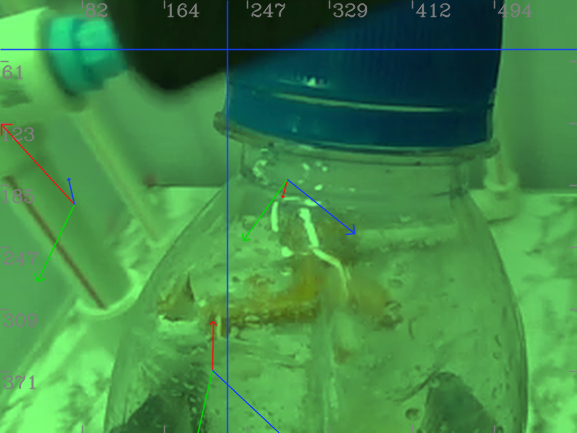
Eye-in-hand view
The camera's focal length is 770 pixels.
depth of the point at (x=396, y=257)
Depth: 79 millimeters.
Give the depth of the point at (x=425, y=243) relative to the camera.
Its depth is about 80 millimeters.
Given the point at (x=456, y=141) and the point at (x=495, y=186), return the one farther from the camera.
The point at (x=495, y=186) is more distant.
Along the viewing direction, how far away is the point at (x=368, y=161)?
78 millimeters.
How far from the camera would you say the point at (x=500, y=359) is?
Roughly 85 millimeters.
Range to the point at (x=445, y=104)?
77 millimeters or so.
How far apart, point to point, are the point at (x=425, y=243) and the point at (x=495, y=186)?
721 millimeters
